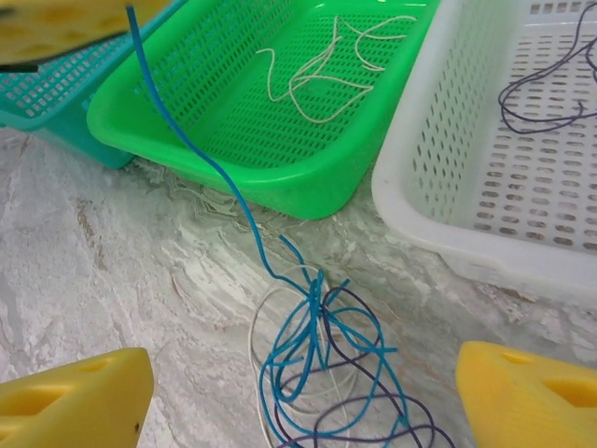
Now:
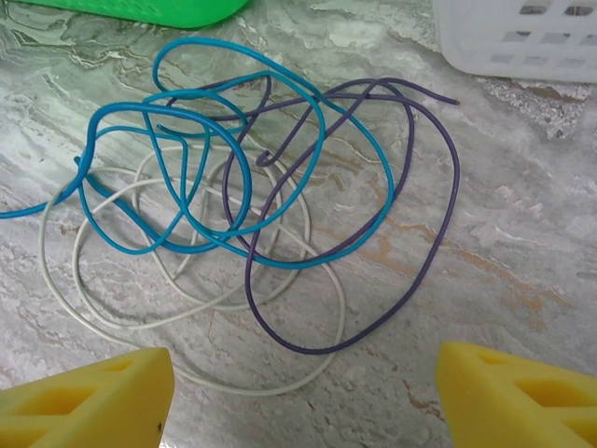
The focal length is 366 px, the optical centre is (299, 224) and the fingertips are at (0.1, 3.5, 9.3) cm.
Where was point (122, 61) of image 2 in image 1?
[262, 230]
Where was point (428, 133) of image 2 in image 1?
[436, 306]
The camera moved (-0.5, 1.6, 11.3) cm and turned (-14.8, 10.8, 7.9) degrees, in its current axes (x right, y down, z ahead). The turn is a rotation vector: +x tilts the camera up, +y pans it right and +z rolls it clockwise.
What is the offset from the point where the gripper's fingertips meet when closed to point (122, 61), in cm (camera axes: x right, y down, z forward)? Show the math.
Same point in image 1: (262, 230)
Lens distortion: small
Without the rotation = (262, 230) rotated by (14.8, -10.8, -7.9) degrees = (182, 143)
Parallax in y = 143 - 61 = 82 px
Pixels from centre = 143 - 224 = -81 px
Depth = (focal length × move down - pixels from centre × move ahead) / parallax = (366 × 1.6 - (-81) × 11.3) / 82 = (585.6 - (-915.3)) / 82 = 1500.9 / 82 = 18.3 cm
Right of the camera ≈ -9.0 cm
Down from the camera ≈ -8.3 cm
Offset = (right, down, depth) - fingertips = (-9.0, -8.3, 18.3) - (0.1, 3.5, 9.3) = (-9.1, -11.8, 9.0) cm
Would the fingertips close on that exact spot? no
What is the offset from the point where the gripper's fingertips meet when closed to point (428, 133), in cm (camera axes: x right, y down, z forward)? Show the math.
Same point in image 1: (436, 306)
Lens distortion: small
Without the rotation = (436, 306) rotated by (14.8, -10.8, -7.9) degrees = (363, 195)
Parallax in x = 363 - 428 = -65 px
Pixels from centre = 363 - 299 = 64 px
Depth = (focal length × move right - pixels from centre × move ahead) / parallax = (366 × (-0.5) - 64 × 11.3) / (-65) = (-183 - 723.2) / (-65) = -906.2 / (-65) = 13.9 cm
Right of the camera = (x - centre x) × depth / focal length = (428 - 299) × 13.9 / 366 = 4.9 cm
Down from the camera = (y - centre y) × depth / focal length = (133 - 224) × 13.9 / 366 = -3.5 cm
Offset = (right, down, depth) - fingertips = (4.9, -3.5, 13.9) - (0.1, 3.5, 9.3) = (4.8, -7.0, 4.6) cm
Would the fingertips close on that exact spot? no
